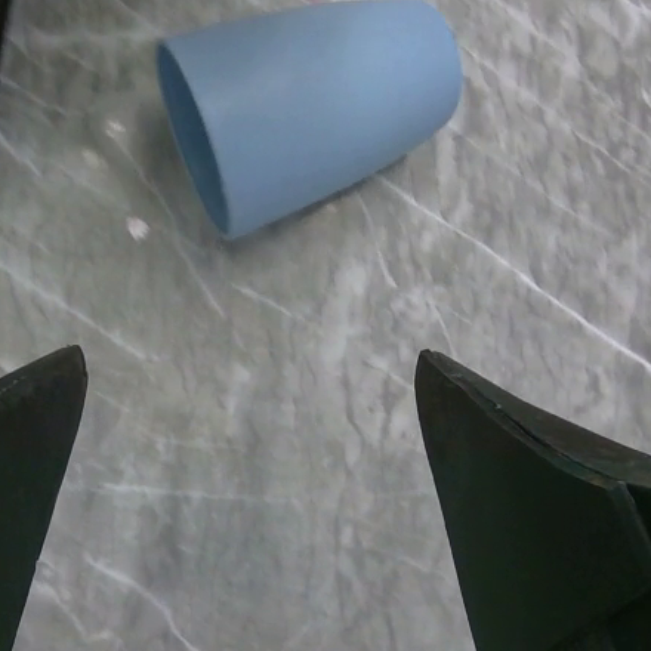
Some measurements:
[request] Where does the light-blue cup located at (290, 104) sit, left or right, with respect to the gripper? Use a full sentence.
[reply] The lateral correction needed for the light-blue cup located at (290, 104) is to the right.
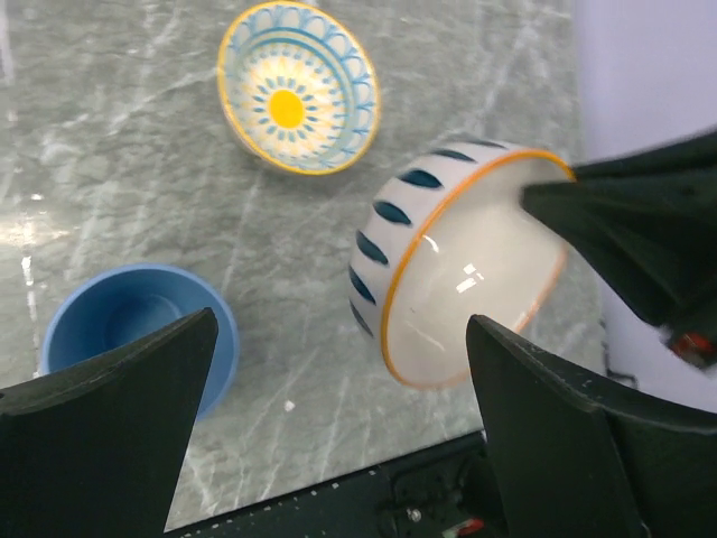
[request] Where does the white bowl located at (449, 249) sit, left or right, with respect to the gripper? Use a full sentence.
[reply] The lateral correction needed for the white bowl located at (449, 249) is to the right.
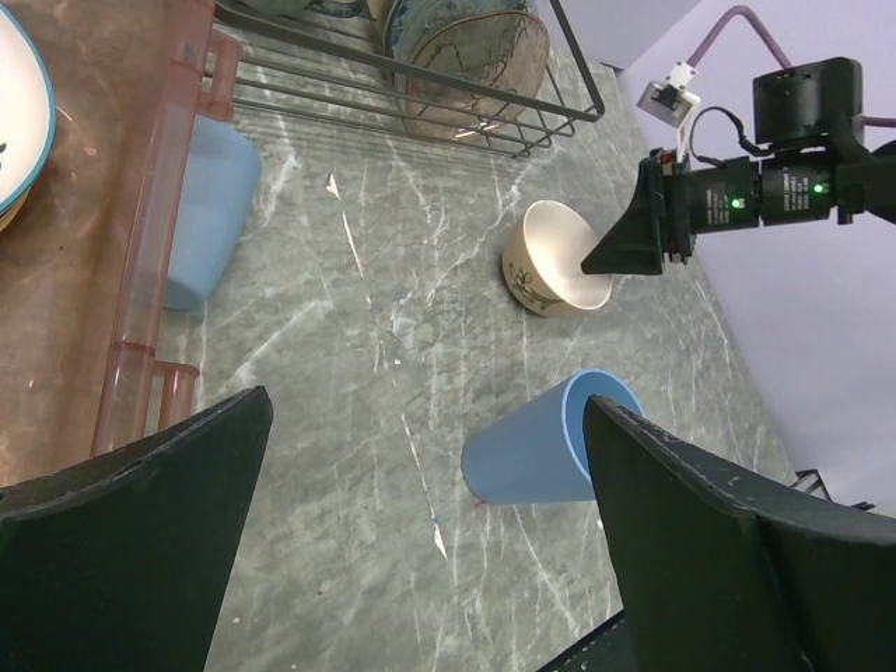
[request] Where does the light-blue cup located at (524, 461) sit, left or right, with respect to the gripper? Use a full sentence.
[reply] The lateral correction needed for the light-blue cup located at (524, 461) is to the right.
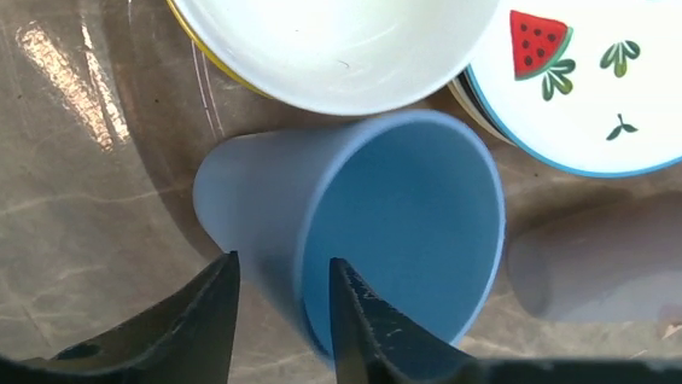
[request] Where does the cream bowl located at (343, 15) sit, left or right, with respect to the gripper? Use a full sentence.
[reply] The lateral correction needed for the cream bowl located at (343, 15) is to the right.
